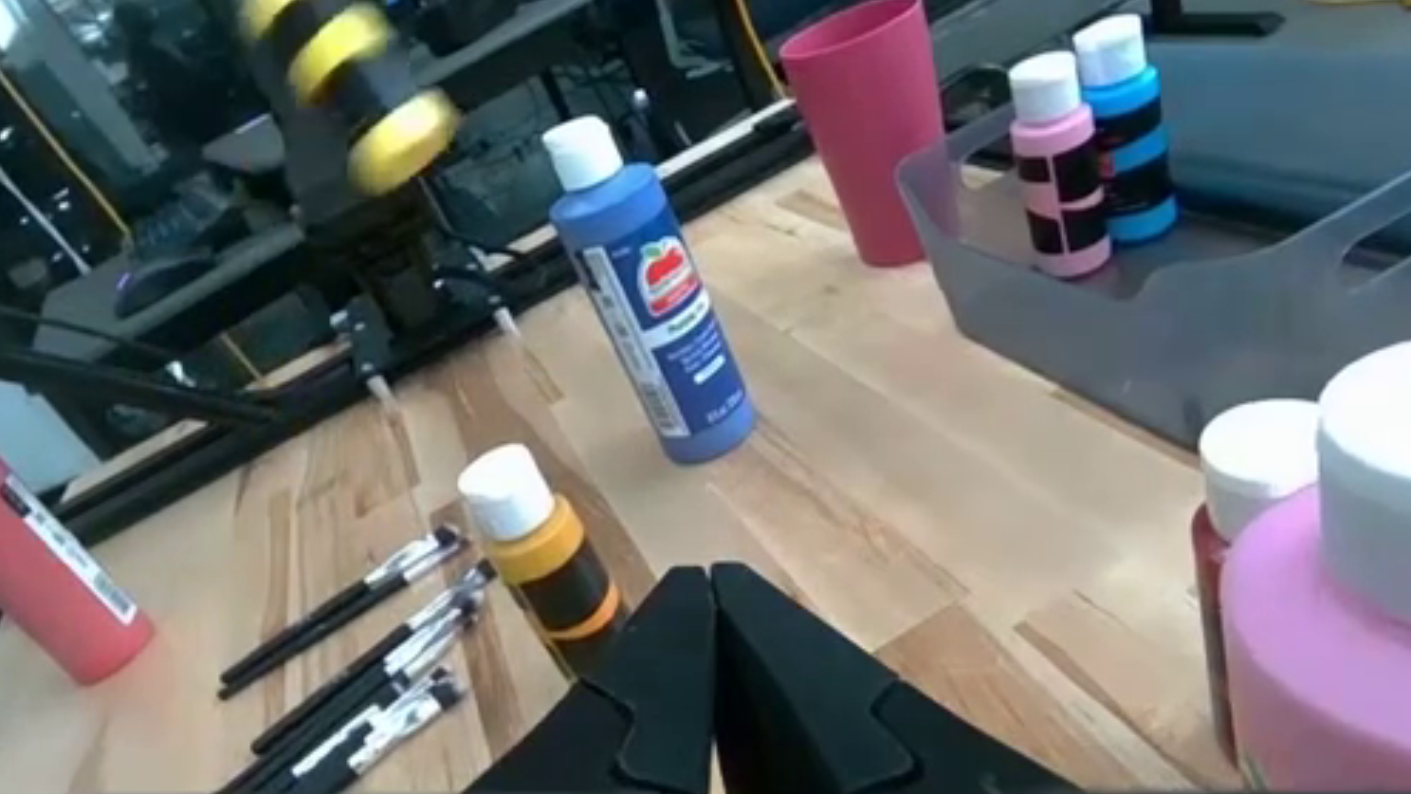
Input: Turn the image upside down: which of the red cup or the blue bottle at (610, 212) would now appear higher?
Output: the blue bottle
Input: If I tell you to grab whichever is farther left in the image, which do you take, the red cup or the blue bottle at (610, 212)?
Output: the blue bottle
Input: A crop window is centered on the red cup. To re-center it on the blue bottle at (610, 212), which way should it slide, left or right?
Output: left
